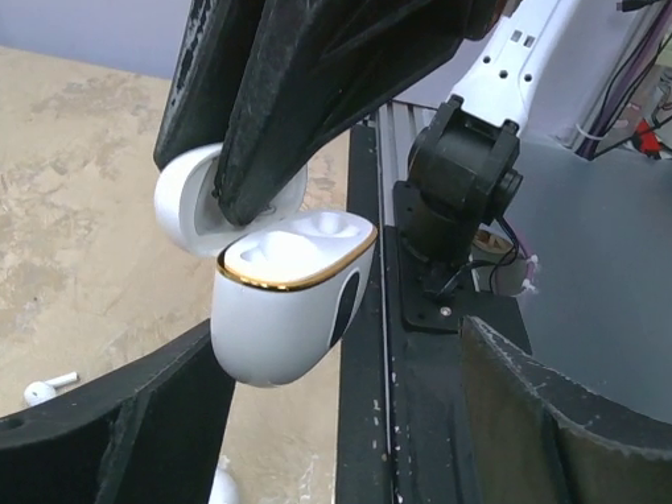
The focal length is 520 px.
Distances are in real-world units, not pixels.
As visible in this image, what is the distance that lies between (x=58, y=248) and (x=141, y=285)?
7.6cm

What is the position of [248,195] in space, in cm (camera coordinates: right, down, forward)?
(-1.8, -1.2, 11.1)

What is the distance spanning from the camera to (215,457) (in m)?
0.128

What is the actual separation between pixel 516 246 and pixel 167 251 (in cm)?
33.2

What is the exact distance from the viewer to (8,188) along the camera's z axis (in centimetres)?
46.3

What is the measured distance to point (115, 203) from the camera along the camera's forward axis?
0.474 m

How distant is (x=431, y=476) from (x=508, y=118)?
26.3 centimetres

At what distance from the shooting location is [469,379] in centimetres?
12.7

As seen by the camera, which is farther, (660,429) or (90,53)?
(90,53)

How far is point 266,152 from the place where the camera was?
0.106m

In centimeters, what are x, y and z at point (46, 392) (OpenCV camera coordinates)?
(-17.8, 8.7, 33.1)

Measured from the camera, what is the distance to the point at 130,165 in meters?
0.516

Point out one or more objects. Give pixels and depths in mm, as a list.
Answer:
- white charging case (292, 305): 102 mm

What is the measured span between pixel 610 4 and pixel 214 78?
661 mm

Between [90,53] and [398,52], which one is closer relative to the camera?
[398,52]

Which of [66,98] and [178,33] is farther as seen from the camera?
[178,33]

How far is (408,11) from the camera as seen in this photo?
10.9 cm

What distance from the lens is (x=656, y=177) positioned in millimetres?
703
